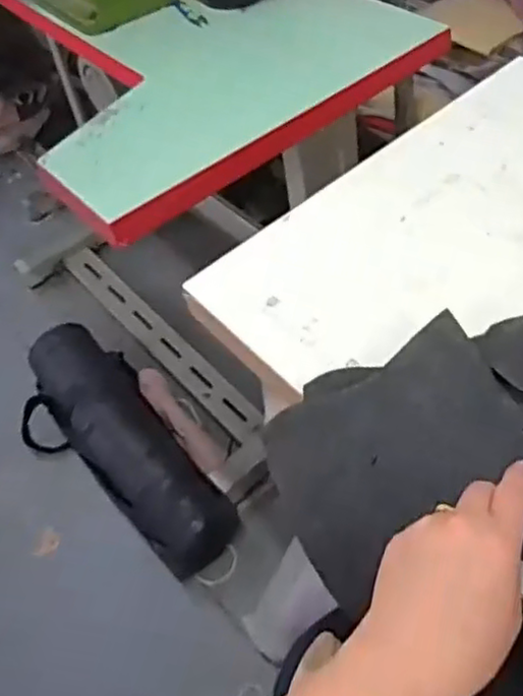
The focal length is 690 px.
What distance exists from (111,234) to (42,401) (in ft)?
2.579

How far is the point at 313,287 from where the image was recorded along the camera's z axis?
623mm

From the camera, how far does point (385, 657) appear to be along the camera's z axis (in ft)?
1.260

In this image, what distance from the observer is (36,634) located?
4.454ft

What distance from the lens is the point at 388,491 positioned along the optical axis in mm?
508

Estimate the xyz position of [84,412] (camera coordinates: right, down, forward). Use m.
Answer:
(-0.288, 0.087, 1.312)

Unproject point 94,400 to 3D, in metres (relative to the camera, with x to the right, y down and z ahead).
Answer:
(-0.271, 0.068, 1.295)

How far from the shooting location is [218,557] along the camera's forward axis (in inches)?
49.33

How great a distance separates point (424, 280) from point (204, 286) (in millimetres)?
198

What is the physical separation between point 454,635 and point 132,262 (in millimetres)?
1349

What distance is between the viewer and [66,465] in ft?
4.692

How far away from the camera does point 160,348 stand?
1.483 metres

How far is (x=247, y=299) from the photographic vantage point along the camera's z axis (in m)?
0.625

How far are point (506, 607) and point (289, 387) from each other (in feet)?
0.761

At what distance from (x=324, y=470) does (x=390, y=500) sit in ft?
0.164

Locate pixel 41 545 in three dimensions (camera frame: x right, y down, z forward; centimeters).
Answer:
(-34.1, 29.2, 132.2)

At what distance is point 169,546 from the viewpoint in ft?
3.980
